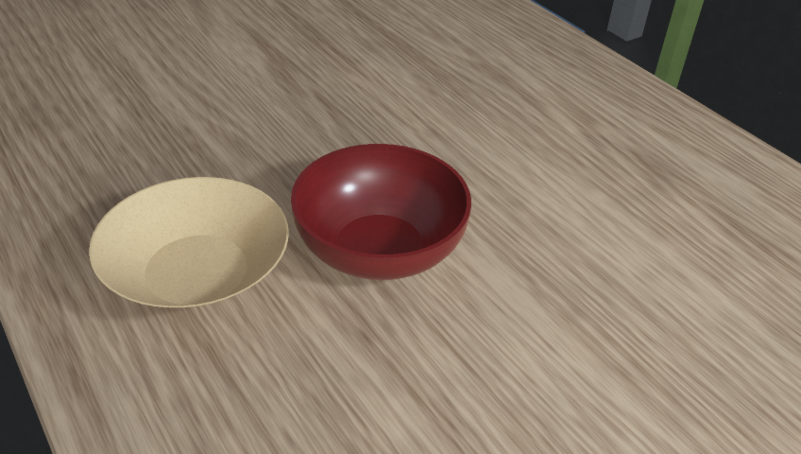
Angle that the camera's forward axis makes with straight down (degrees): 49
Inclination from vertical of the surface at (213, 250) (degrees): 90
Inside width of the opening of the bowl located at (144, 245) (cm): 13.0
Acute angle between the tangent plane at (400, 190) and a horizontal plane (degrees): 46
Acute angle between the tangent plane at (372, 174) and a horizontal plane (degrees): 61
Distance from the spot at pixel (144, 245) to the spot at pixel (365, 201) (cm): 16.7
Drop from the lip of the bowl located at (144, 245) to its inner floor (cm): 3.1
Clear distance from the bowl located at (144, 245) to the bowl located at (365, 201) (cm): 0.5
